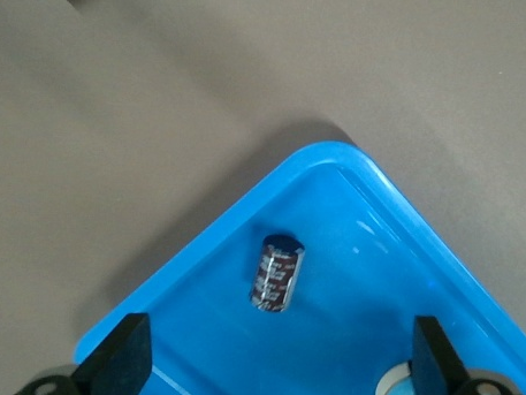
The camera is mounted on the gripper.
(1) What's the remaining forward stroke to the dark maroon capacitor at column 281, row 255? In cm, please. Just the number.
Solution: 12.9
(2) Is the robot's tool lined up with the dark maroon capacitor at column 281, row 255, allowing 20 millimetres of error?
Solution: Yes.
